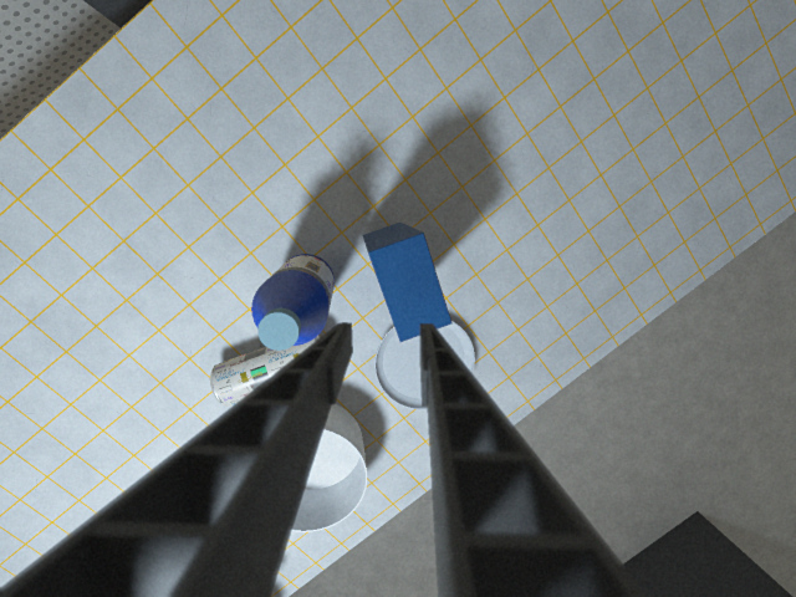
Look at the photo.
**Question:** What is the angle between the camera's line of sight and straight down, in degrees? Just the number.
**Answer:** 15

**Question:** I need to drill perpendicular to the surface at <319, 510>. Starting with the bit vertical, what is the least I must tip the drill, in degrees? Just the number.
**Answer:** 87

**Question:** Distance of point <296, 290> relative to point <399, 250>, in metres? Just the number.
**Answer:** 0.093

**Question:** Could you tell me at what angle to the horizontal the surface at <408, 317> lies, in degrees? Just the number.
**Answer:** 0

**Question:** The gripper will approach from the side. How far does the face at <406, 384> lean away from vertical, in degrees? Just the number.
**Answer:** 90

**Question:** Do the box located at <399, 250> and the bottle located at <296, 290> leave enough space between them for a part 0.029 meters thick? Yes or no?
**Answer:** yes

